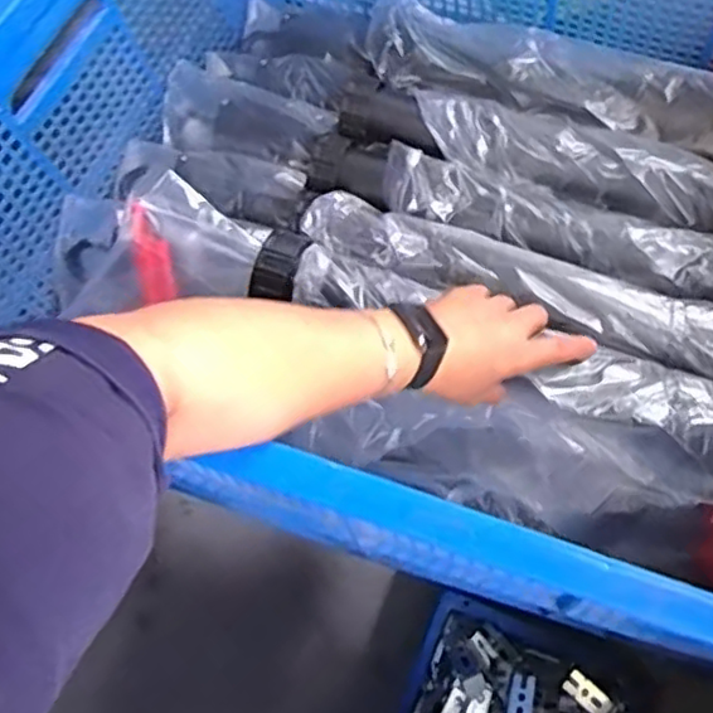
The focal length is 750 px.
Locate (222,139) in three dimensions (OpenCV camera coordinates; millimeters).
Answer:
(-132, -232, 789)

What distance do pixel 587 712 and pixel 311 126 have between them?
0.661 meters

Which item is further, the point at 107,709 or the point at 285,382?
the point at 107,709

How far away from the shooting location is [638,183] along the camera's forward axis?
0.640 m

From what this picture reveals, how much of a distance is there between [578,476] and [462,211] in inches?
10.12

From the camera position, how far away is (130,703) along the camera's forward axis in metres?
0.879

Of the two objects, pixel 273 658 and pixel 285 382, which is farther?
pixel 273 658

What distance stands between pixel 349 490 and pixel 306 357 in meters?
0.080

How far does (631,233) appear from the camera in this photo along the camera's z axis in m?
0.623

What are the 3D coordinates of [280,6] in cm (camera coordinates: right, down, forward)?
(-8.5, -42.2, 87.6)

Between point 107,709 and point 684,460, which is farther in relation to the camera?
point 107,709

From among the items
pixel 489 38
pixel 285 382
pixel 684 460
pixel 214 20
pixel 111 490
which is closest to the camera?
pixel 111 490

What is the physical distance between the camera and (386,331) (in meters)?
0.502

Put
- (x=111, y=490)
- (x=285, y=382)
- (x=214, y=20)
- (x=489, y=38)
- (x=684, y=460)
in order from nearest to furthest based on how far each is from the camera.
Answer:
(x=111, y=490) < (x=285, y=382) < (x=684, y=460) < (x=489, y=38) < (x=214, y=20)

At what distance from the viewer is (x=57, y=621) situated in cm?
29.2

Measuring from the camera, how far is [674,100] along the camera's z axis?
2.182 ft

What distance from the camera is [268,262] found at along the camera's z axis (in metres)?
0.612

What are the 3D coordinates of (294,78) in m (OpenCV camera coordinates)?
(-0.062, -0.308, 0.806)

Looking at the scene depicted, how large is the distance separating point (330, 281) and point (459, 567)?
0.248m

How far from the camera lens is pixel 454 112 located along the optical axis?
0.694 m

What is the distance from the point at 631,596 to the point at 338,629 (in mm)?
539

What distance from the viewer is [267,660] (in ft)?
2.898

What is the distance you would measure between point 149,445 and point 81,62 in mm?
497
